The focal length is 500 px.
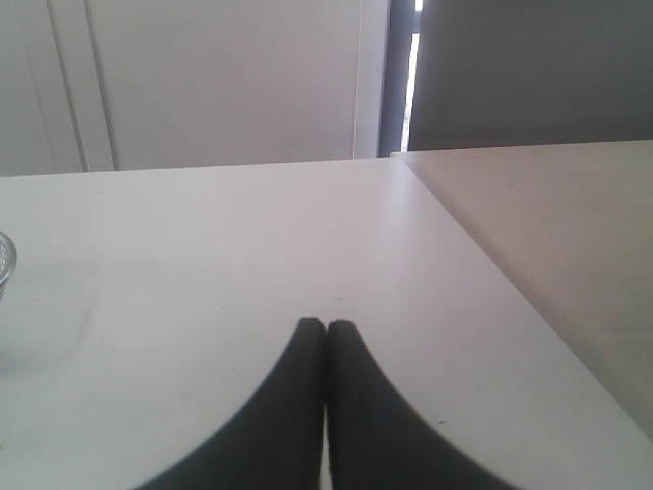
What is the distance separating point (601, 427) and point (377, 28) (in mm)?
844

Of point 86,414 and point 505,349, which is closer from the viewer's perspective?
point 86,414

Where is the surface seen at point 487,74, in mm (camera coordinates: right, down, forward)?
(328, -303, 1027)

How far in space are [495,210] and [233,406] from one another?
0.421 m

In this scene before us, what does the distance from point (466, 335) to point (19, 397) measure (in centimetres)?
32.5

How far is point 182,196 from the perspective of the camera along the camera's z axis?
2.044 feet

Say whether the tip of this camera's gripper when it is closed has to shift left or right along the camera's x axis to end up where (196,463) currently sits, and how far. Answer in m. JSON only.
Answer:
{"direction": "left", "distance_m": 0.019}

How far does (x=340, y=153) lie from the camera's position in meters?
1.099

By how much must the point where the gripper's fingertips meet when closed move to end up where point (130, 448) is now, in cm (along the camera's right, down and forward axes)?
(-12.0, 10.3, 18.9)

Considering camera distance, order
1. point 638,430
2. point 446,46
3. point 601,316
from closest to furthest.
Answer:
point 638,430 → point 601,316 → point 446,46

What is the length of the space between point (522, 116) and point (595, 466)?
0.908m

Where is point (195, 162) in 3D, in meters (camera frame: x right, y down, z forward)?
(-0.267, -0.125, 1.036)

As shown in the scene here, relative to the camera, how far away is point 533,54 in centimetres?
102.2

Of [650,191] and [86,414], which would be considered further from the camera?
[650,191]

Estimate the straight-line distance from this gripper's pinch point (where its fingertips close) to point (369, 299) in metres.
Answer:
0.326

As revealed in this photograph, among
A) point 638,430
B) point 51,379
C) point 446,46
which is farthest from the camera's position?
point 446,46

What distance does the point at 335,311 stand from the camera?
16.78 inches

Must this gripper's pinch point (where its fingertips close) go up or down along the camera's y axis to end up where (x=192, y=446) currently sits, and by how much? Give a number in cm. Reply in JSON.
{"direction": "down", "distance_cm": 10.3}

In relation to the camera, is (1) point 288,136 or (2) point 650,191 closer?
(2) point 650,191

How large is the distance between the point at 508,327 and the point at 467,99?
73.6 cm

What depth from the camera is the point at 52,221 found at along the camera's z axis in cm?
56.4

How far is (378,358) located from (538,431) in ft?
0.376

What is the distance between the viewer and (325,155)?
1.093 meters

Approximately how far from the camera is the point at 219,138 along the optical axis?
3.356 ft

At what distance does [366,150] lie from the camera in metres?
1.109

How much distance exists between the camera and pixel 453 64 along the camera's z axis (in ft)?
3.307

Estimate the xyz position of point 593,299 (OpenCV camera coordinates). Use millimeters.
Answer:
(247, 70, 468)
